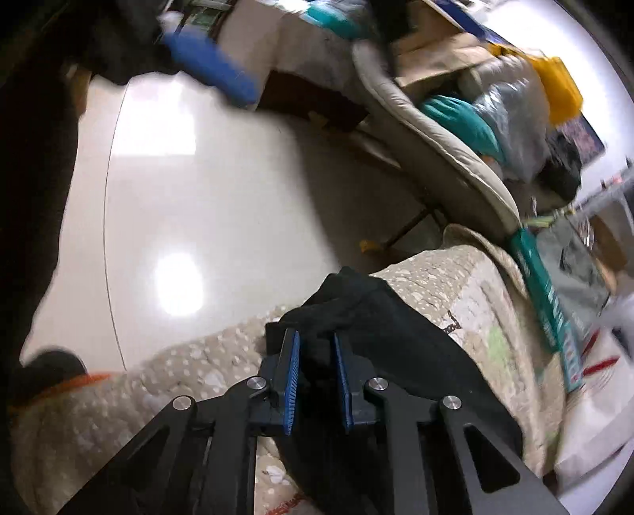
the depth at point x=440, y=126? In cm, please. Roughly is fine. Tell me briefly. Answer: Looking through the camera, point x=440, y=126 is about 43 centimeters away.
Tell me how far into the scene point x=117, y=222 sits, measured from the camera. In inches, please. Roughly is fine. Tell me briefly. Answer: In camera coordinates, point x=117, y=222 has a depth of 15 inches.
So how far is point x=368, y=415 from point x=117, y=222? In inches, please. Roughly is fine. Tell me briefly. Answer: The real-world distance between point x=368, y=415 and point x=117, y=222 is approximately 21 inches.
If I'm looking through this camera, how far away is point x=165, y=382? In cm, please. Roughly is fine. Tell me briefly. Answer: The estimated depth of point x=165, y=382 from the camera is 9 centimeters.
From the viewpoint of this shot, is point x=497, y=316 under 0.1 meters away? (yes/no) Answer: no
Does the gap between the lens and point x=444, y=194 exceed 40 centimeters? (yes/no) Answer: yes
